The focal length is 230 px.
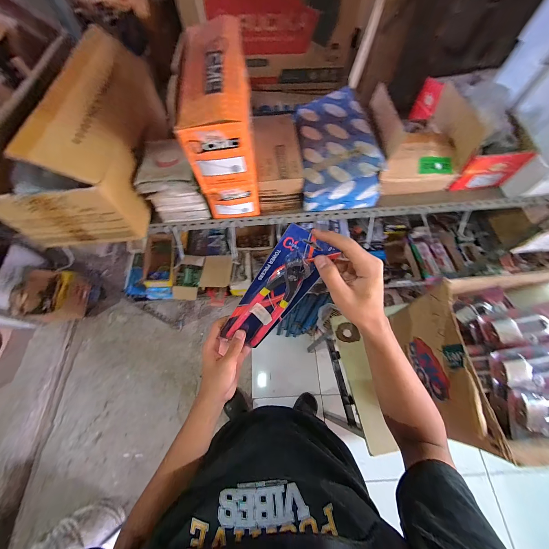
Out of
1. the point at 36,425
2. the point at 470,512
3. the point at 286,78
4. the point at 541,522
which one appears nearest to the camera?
the point at 470,512

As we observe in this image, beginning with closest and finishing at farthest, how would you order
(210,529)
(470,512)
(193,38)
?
(210,529) < (470,512) < (193,38)

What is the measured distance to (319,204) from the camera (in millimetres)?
575

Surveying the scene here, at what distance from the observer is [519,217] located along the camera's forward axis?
768mm

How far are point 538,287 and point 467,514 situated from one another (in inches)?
23.34

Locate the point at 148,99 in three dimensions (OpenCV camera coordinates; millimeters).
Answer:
(-350, -486, 647)

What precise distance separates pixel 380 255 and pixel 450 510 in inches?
35.44

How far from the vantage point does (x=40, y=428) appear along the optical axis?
1.355 m

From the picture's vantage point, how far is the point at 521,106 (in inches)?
23.04

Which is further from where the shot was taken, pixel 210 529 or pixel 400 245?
pixel 400 245

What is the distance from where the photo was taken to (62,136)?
0.421 meters

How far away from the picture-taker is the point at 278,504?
0.776ft

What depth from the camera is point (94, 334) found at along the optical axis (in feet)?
5.157

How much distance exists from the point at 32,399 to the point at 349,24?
229.7 cm

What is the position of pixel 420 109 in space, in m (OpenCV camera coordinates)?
(0.439, -0.496, 0.700)

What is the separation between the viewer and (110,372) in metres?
1.458

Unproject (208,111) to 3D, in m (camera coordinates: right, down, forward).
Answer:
(-0.105, -0.258, 0.369)

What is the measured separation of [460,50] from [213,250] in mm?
1097

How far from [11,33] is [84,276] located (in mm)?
1315

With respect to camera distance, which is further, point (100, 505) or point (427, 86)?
point (100, 505)

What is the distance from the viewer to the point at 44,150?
401 millimetres

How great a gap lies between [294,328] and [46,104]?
4.531 ft
